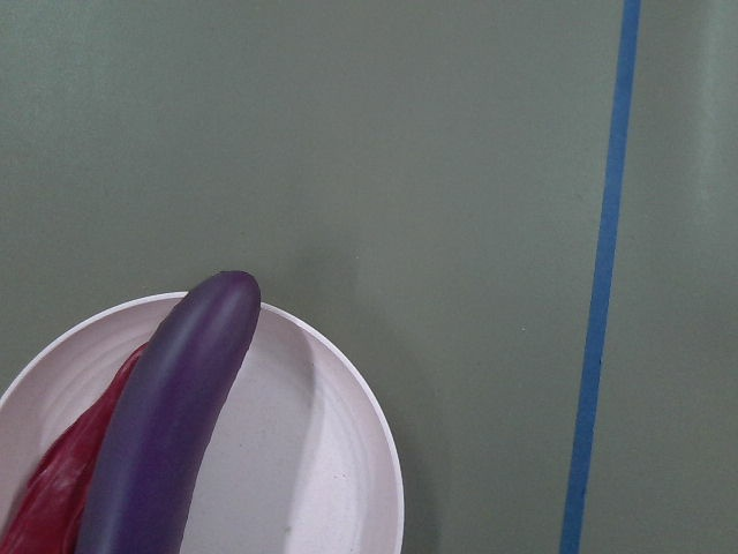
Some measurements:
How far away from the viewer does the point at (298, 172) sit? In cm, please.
30
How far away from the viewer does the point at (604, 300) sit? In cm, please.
30
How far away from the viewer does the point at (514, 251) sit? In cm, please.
30
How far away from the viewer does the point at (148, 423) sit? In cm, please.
21
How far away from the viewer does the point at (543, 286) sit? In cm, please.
30
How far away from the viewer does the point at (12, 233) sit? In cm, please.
29
